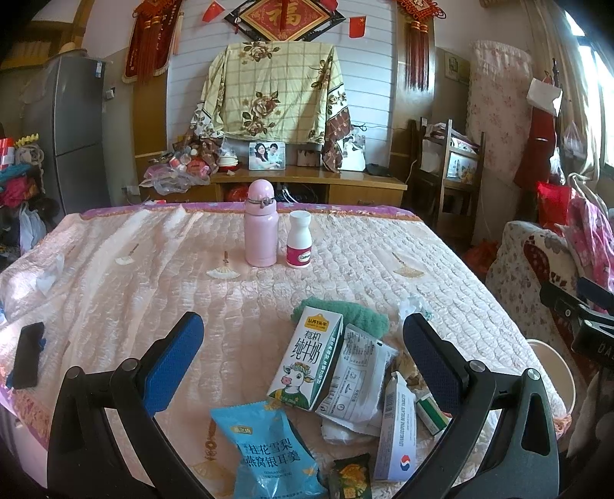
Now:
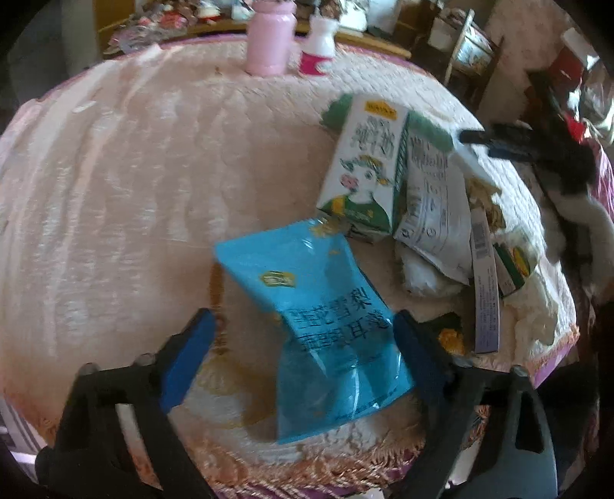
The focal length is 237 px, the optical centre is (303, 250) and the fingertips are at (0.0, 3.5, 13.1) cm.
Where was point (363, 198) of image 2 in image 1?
[293, 390]
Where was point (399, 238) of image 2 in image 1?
[318, 412]
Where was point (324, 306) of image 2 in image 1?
[266, 445]
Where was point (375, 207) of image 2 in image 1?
[299, 395]
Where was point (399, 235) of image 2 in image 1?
[318, 410]
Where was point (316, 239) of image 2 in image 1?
[266, 411]
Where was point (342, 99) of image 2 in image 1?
[302, 306]
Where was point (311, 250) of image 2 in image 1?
[262, 417]
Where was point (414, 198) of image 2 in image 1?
[333, 385]
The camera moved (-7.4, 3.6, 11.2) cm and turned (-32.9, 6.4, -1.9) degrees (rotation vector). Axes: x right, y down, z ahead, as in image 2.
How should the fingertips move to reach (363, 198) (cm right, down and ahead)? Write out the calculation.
In image 1: (293, 390)
Lens distortion: large, but it has little effect on this depth
With the camera's turn undone = (293, 390) rotated by (32.9, -6.4, 1.9) degrees = (267, 240)
Shift in x = 267 - 363 = -96 px
Pixels from centre = 267 - 303 = -36 px
Depth = (focal length * move right - pixels from centre * move ahead) / shift = (237 * (-7.4) - (-36) * 11.2) / (-96) = (-1753.8 - (-403.2)) / (-96) = -1350.6 / (-96) = 14.1 cm
Right of the camera ≈ 3.7 cm
Down from the camera ≈ -3.2 cm
From the fingertips = (right, down, depth) - fingertips = (3.7, -3.2, 14.1) - (0.0, 3.5, 13.1) = (3.7, -6.7, 1.0) cm
Between the fingers? no
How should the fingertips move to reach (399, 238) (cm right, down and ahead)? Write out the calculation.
In image 1: (318, 412)
Lens distortion: large, but it has little effect on this depth
With the camera's turn undone = (318, 412) rotated by (32.9, -6.4, 1.9) degrees = (288, 256)
Shift in x = 288 - 399 = -111 px
Pixels from centre = 288 - 303 = -15 px
Depth = (focal length * move right - pixels from centre * move ahead) / shift = (237 * (-7.4) - (-15) * 11.2) / (-111) = (-1753.8 - (-168)) / (-111) = -1585.8 / (-111) = 14.3 cm
Right of the camera ≈ 6.1 cm
Down from the camera ≈ -0.8 cm
From the fingertips = (right, down, depth) - fingertips = (6.1, -0.8, 14.3) - (0.0, 3.5, 13.1) = (6.1, -4.3, 1.2) cm
Between the fingers? no
